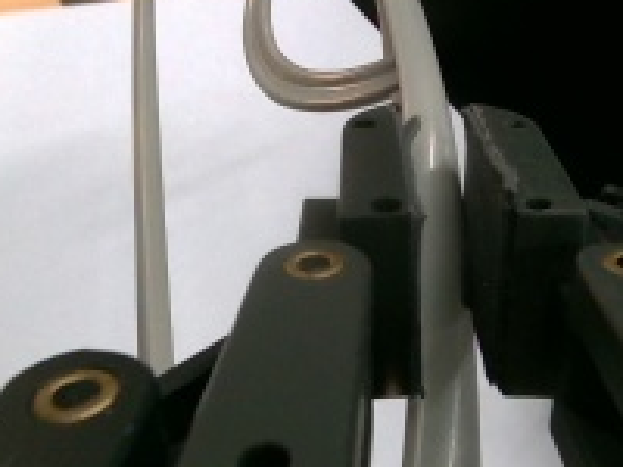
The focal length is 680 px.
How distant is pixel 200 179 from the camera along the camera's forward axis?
44.4 cm

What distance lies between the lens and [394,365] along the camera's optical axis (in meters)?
0.088

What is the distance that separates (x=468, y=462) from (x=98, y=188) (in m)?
0.351

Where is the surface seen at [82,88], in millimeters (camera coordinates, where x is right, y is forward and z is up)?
(-143, 450, 92)

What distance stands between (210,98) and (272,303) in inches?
17.34

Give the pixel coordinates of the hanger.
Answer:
(406, 42)

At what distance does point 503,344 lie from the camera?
0.286ft

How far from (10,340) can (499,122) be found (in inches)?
11.37

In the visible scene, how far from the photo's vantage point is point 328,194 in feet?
1.608

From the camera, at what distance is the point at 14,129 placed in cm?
40.6

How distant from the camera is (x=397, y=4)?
0.470ft

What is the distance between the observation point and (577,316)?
0.249 feet

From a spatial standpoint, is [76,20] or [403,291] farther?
[76,20]

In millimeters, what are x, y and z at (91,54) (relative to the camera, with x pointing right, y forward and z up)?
(-145, 474, 120)

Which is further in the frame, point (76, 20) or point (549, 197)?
point (76, 20)

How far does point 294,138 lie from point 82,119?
0.149m

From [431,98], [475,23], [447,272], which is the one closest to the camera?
[447,272]

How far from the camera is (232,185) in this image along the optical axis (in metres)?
0.452
